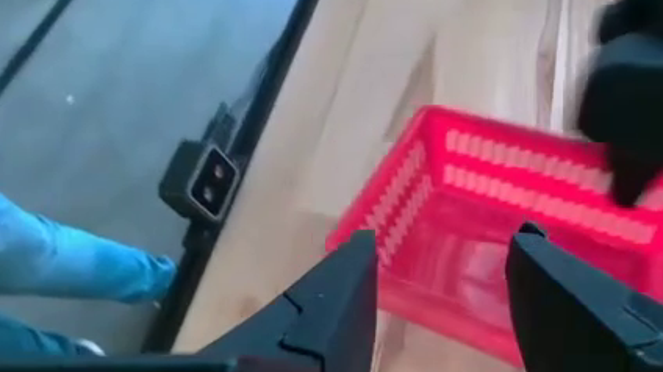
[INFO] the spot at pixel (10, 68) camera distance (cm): 192
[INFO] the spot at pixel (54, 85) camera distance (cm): 183
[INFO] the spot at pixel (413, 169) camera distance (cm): 34
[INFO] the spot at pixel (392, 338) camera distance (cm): 32
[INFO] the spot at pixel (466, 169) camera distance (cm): 34
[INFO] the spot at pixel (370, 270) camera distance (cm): 9
